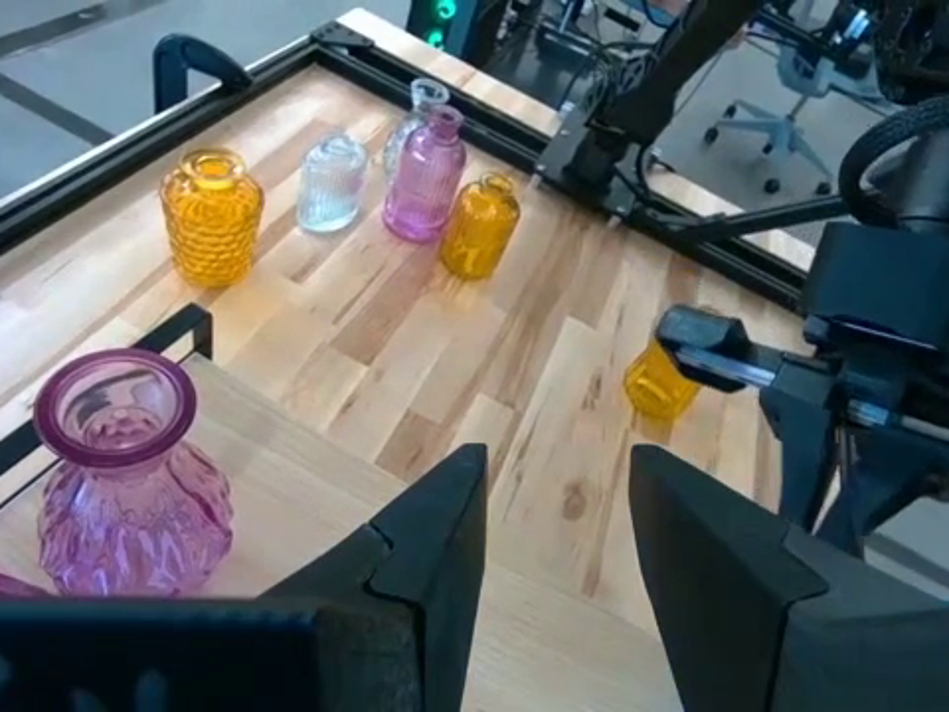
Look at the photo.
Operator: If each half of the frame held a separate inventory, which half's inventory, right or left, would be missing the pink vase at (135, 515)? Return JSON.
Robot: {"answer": "right"}
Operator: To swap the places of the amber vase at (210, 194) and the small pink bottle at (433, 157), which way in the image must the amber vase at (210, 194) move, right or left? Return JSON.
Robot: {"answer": "right"}
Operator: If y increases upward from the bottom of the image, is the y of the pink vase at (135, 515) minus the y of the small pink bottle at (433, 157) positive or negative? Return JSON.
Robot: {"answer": "negative"}
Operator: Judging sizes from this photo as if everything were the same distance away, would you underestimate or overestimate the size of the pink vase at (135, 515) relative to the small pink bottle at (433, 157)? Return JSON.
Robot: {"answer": "overestimate"}
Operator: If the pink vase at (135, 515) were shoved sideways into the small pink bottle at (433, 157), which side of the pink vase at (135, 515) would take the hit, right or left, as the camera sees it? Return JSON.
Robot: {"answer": "right"}
